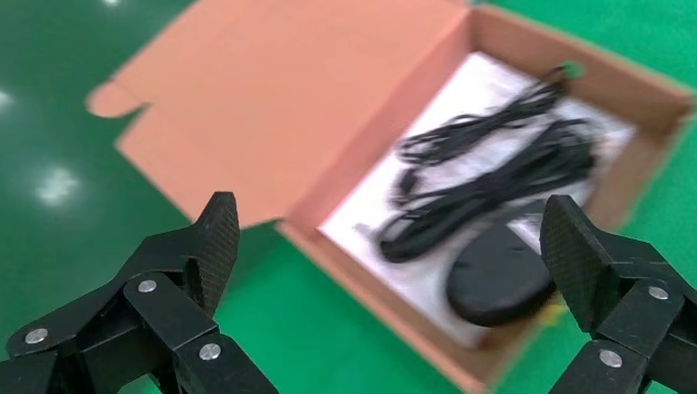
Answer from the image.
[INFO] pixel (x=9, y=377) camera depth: 84 millimeters
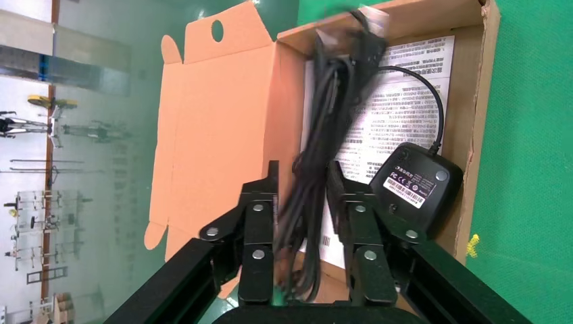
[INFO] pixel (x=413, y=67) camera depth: 229 millimeters
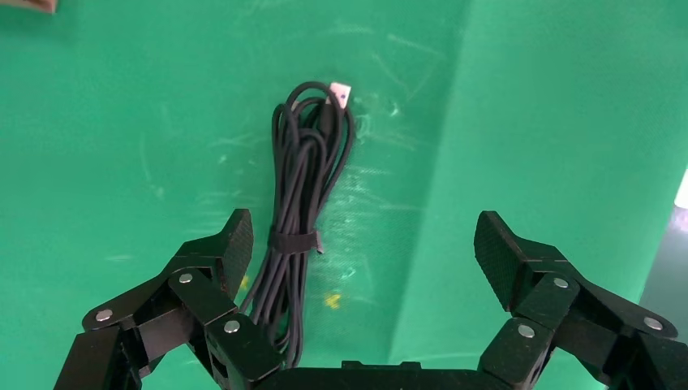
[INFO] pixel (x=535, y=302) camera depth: 94 millimeters
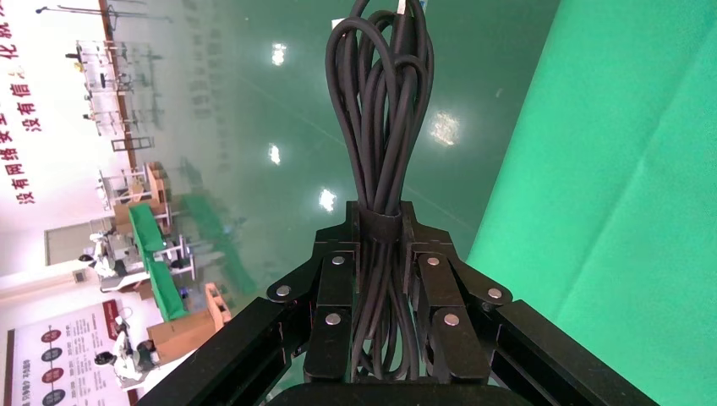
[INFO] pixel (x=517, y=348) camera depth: 95 millimeters
